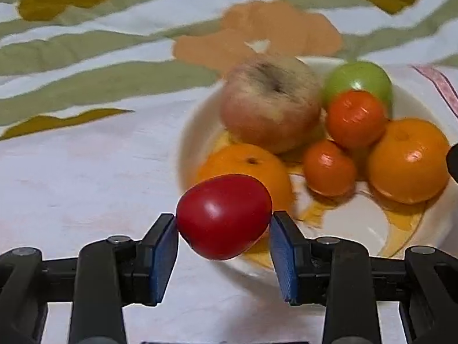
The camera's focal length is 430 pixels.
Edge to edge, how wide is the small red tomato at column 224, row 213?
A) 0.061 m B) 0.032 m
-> B)
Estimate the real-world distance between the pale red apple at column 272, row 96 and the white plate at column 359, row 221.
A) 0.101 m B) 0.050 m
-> A)
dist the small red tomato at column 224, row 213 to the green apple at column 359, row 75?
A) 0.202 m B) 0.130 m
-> A)
